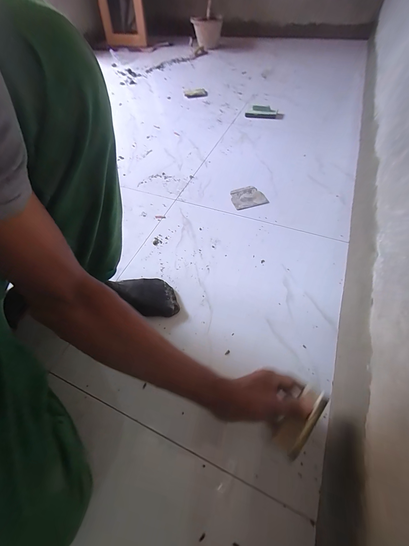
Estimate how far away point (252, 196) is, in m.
0.743
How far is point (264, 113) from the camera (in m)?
1.025
